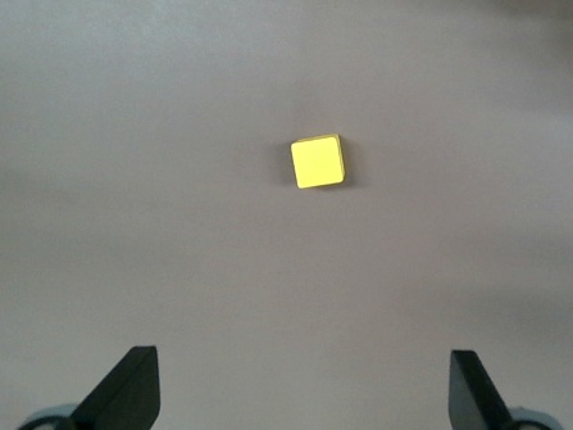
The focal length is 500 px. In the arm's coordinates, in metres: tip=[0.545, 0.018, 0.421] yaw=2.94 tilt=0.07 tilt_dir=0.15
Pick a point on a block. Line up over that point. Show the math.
Block: at (317, 154)
Going straight down, the gripper lands at: (351, 182)
Gap right in the picture ≈ -0.035 m
Gap up in the picture ≈ 0.037 m
Picture right, in the arm's axes = (cos(yaw), sin(yaw)) = (cos(2.94), sin(2.94)) = (-0.980, 0.200)
Picture up, in the arm's axes = (-sin(yaw), cos(yaw)) = (-0.200, -0.980)
Move = gap right × picture right + gap up × picture up = -0.035 × (-0.980, 0.200) + 0.037 × (-0.200, -0.980) = (0.027, -0.043) m
New position = tip + move = (0.545, 0.018) + (0.027, -0.043) = (0.572, -0.025) m
Length of the move = √(0.027² + (-0.043)²) = 0.051 m
Lined up before the move (within 0.02 m)? 0.051 ≥ 0.02, so no
